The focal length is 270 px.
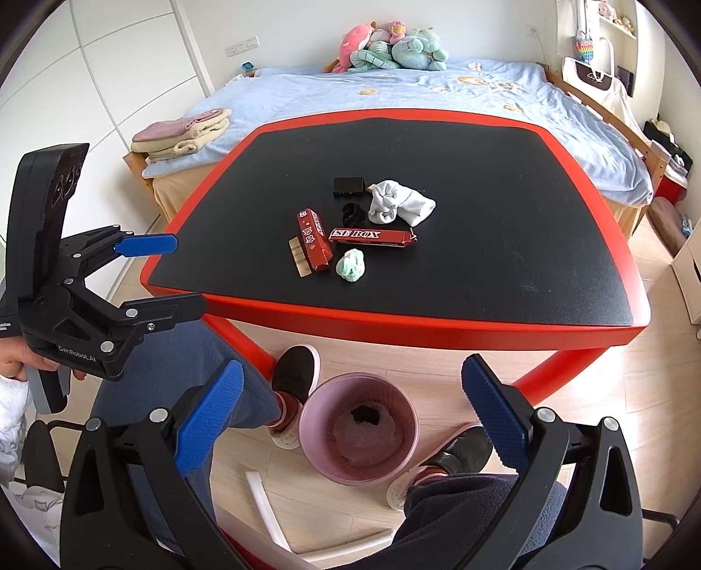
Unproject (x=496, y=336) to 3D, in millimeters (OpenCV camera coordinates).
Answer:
(130, 47, 212)

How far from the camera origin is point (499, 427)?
0.073m

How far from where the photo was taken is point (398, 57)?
993 millimetres

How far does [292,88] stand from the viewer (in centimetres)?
100.1

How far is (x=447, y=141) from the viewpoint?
15.51 inches

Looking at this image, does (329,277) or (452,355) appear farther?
(452,355)

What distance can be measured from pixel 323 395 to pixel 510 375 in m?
0.481

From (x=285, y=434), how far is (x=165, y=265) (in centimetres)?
44.0

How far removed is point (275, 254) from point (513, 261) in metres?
0.259

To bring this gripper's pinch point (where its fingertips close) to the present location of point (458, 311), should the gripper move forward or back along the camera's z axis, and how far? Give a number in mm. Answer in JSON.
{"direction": "forward", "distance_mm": 93}

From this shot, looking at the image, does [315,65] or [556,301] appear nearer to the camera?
[556,301]

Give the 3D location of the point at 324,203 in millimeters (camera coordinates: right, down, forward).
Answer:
(-33, -104, 338)

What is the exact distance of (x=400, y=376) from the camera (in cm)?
64.9

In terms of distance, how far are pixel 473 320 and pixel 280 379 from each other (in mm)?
556

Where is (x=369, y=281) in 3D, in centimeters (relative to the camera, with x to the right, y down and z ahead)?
(1.9, -0.3, 25.6)

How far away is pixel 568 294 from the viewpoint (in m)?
0.205

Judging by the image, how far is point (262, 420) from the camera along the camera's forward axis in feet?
1.270

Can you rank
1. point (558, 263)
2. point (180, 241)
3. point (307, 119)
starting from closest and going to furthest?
point (558, 263) < point (180, 241) < point (307, 119)

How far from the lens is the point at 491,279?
0.766ft

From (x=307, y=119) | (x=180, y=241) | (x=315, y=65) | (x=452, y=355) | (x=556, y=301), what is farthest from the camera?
(x=315, y=65)

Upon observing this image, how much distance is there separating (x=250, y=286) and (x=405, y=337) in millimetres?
168

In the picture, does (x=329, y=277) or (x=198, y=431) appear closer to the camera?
(x=198, y=431)

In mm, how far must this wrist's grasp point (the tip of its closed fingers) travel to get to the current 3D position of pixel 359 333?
123

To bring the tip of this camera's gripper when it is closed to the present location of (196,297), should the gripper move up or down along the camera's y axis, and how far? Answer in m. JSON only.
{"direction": "up", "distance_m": 0.029}

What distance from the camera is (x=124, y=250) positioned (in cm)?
16.6

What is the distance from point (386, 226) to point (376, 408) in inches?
18.08

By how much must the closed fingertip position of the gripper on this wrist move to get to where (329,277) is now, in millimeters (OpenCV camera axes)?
(-22, -43, 139)
